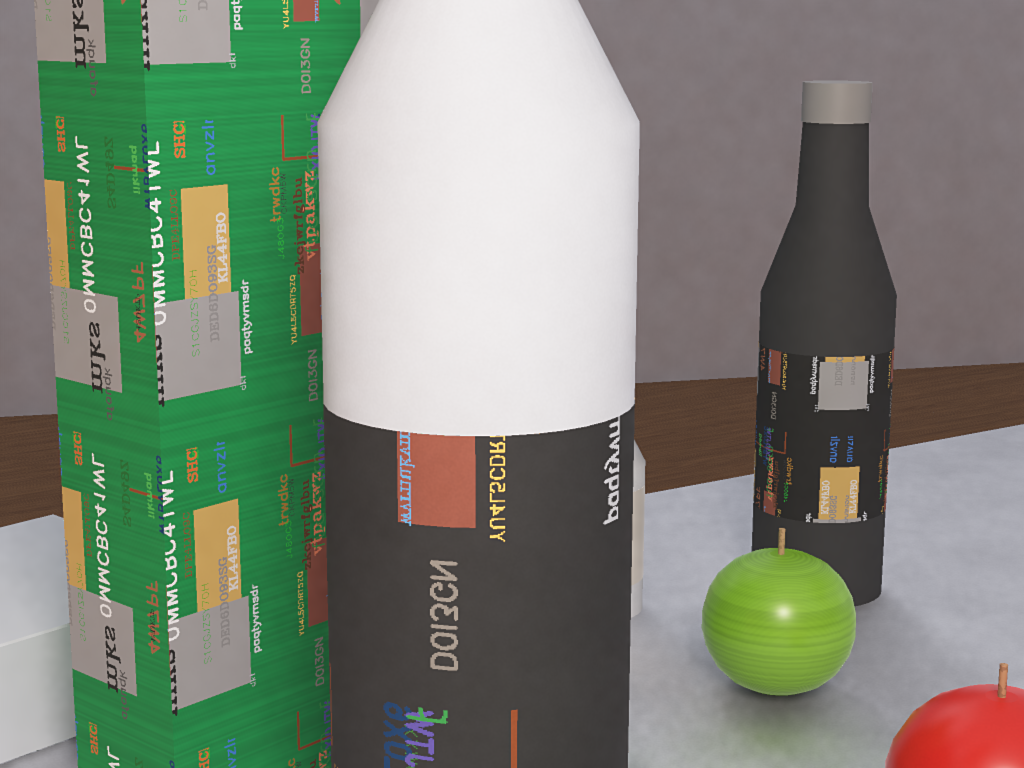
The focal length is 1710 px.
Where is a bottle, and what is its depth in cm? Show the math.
Position in the image: (827, 354)
Edge pixels: (759, 339), (893, 345)
Apparent size = √((893 - 759)² + (345 - 339)²) = 134 px
Real size ≈ 5.8 cm
Distance from the camera = focal length × real size / apparent size = 1710 × 5.8 / 134 = 74.0 cm
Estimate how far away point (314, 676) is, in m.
0.58
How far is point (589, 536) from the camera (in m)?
0.46
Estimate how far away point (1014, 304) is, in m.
4.46
